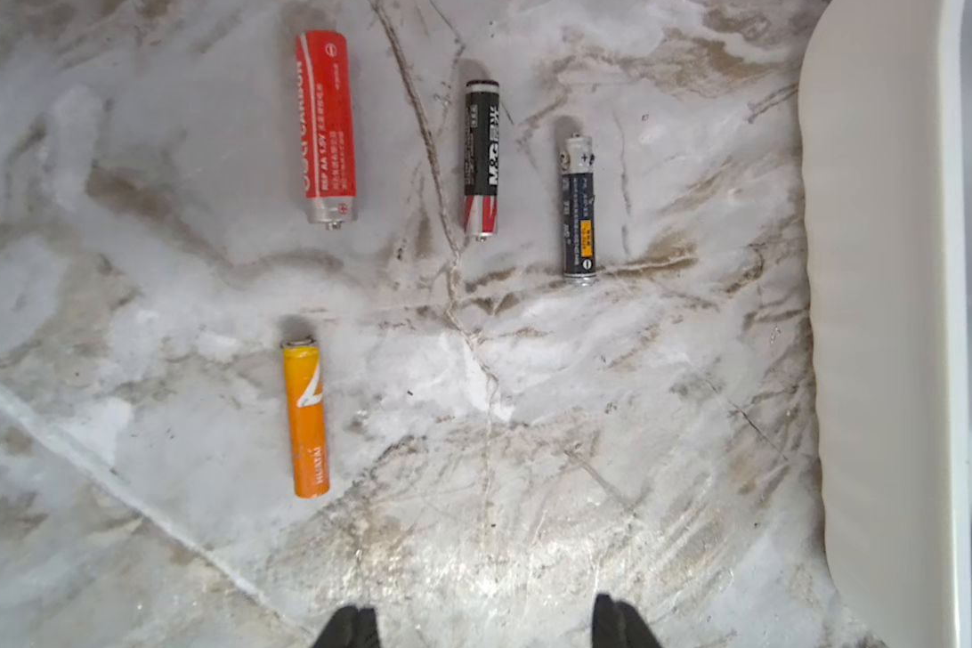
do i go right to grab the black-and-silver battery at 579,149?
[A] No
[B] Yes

[B] Yes

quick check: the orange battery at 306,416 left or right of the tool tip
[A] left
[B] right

[A] left

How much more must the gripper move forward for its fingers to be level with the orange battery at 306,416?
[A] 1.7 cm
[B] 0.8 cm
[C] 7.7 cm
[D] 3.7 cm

[C] 7.7 cm

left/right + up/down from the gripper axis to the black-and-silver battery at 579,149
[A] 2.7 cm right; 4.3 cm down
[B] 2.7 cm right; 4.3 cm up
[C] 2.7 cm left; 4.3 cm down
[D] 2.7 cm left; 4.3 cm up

[B] 2.7 cm right; 4.3 cm up

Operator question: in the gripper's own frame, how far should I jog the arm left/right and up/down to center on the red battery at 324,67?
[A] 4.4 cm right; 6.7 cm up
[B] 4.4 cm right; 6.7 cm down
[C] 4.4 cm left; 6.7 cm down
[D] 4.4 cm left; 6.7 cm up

[D] 4.4 cm left; 6.7 cm up

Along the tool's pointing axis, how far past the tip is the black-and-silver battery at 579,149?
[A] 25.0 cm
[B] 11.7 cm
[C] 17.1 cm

[B] 11.7 cm

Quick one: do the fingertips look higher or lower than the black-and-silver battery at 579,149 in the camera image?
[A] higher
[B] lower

[B] lower

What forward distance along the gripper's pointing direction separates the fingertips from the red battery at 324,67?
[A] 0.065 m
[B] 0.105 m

[B] 0.105 m

